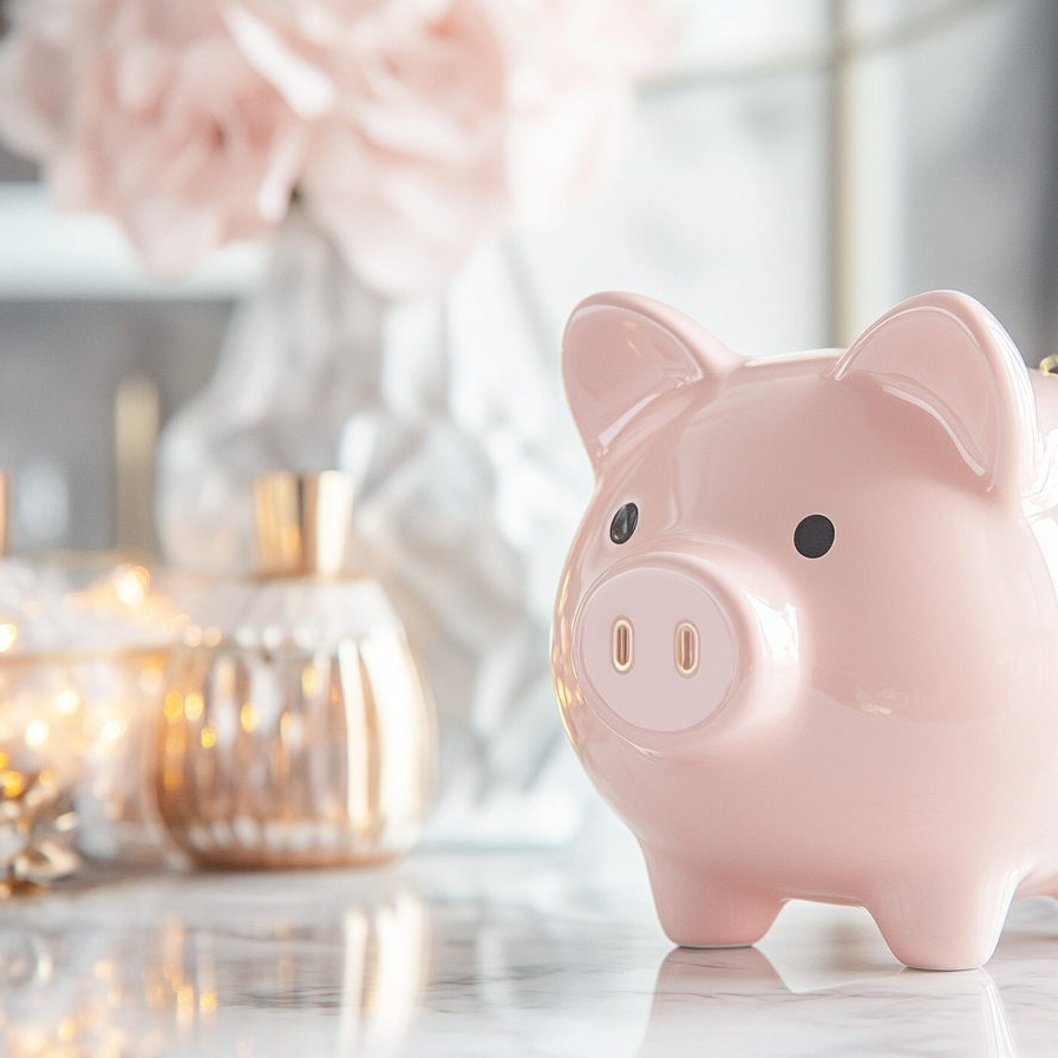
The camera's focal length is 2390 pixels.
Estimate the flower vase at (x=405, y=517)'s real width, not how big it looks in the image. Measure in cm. 13.2cm
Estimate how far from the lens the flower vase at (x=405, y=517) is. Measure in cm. 74.4cm
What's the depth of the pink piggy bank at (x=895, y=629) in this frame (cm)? 53.4cm
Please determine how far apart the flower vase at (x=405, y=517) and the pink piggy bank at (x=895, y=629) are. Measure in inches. 9.9in
